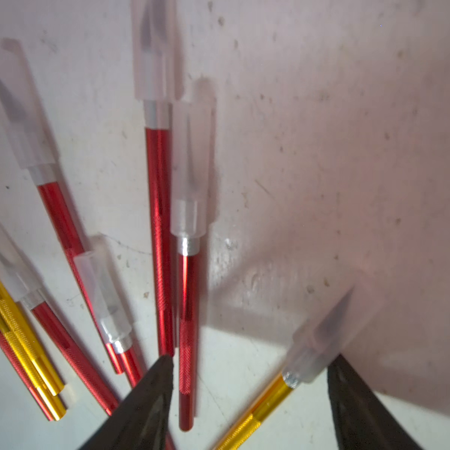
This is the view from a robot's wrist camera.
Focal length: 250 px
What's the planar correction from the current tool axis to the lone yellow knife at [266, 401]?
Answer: 6 mm right, then 26 mm down
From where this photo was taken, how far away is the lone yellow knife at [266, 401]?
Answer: around 110 mm
